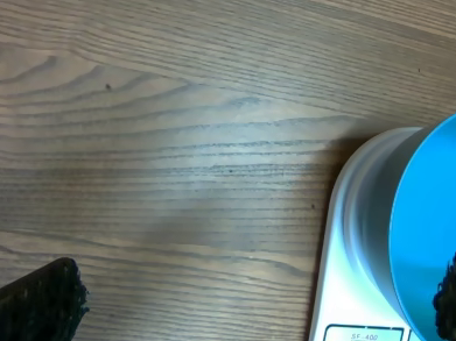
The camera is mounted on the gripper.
Prompt: the 3d offset from hand to the scale @ column 349, row 288 in hand frame
Roughly is fine.
Response: Right: 6 cm, then down: 15 cm, then forward: 14 cm

